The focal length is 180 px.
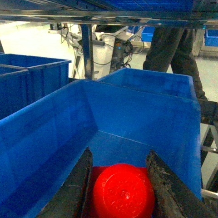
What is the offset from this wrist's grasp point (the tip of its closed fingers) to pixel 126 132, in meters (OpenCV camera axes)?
(0.046, 0.047, 0.450)

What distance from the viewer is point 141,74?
0.904m

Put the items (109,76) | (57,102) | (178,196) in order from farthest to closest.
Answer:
(109,76), (57,102), (178,196)

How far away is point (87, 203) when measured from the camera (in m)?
0.078

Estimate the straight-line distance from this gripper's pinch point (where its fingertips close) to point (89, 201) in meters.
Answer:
0.030

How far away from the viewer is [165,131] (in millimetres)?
496

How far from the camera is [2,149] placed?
317 mm

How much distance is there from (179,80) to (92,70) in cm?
44.2

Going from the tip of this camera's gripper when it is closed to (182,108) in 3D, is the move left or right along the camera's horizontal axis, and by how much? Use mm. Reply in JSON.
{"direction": "right", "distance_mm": 174}

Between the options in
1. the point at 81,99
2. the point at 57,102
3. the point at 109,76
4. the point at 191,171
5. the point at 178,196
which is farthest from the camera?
the point at 109,76

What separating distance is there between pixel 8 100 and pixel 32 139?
1.149 ft

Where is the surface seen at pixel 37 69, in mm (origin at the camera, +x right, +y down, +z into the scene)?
(-310, -169, 775)

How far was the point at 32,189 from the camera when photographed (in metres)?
0.375

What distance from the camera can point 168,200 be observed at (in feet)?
0.227

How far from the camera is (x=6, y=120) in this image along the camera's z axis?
0.316m

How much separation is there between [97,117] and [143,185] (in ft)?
1.626

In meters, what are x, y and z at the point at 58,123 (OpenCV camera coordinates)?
(-0.130, 0.038, 0.463)

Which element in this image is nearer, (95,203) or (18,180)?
(95,203)

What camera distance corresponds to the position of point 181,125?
0.467 m

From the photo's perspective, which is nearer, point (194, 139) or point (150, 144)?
point (194, 139)

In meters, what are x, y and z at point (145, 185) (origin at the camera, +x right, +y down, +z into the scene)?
(0.015, 0.032, 0.075)

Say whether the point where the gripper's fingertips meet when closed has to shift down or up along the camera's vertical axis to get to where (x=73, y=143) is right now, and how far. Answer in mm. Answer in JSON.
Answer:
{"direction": "down", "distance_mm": 75}

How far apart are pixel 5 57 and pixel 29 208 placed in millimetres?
1060

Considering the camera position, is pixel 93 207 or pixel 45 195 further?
pixel 45 195

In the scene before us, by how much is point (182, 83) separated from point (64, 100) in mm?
602

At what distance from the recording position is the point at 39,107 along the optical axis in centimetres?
38.6

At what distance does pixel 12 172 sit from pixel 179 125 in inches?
15.70
